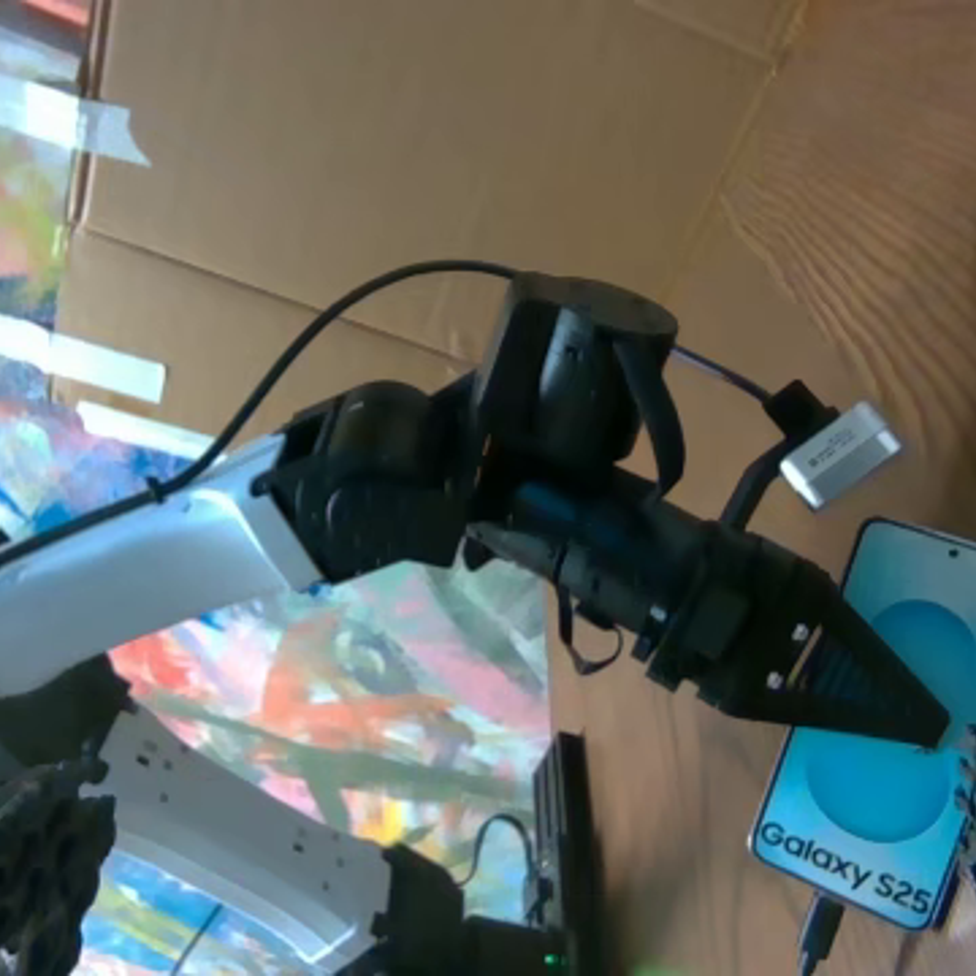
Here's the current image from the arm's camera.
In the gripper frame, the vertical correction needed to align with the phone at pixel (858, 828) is 19.0 centimetres down.
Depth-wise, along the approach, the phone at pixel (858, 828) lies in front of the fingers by 18.1 centimetres.
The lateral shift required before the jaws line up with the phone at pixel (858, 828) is 13.8 centimetres right.
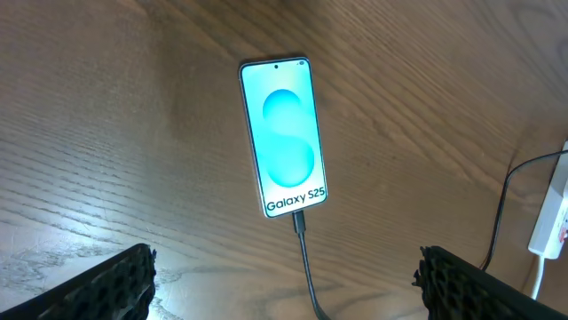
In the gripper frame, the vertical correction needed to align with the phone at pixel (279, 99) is 0.6 centimetres up.
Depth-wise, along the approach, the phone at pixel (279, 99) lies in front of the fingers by 19.4 centimetres.
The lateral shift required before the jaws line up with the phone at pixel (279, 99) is 0.6 centimetres left.
